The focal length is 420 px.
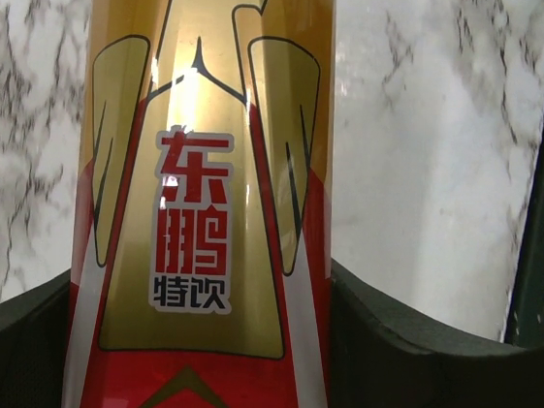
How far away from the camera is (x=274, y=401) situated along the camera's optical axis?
0.273 feet

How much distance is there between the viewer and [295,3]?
0.094 m

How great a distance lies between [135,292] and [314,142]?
5.0 cm

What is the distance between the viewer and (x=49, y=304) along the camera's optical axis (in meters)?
0.092

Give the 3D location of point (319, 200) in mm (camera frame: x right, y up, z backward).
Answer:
(10, 1, -95)

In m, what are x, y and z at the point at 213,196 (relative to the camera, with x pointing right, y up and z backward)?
(-0.012, 0.002, -0.084)

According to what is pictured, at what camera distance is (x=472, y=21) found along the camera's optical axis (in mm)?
165

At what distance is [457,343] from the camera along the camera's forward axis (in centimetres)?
7.2

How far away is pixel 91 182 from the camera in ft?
0.285

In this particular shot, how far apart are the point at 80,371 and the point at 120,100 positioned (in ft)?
0.188

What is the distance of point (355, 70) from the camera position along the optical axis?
0.161 m

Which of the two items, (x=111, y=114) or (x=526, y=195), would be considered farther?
(x=526, y=195)

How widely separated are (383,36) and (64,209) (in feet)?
0.448

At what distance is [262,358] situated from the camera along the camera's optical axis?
3.27 inches

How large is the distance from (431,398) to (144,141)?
0.223 ft

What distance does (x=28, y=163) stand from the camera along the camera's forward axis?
14.9cm

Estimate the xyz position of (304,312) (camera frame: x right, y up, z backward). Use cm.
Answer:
(0.7, -2.3, -9.0)

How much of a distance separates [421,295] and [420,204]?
0.035 meters

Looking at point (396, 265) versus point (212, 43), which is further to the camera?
point (396, 265)

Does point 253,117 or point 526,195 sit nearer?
point 253,117

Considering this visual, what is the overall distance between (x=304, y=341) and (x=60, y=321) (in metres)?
0.059
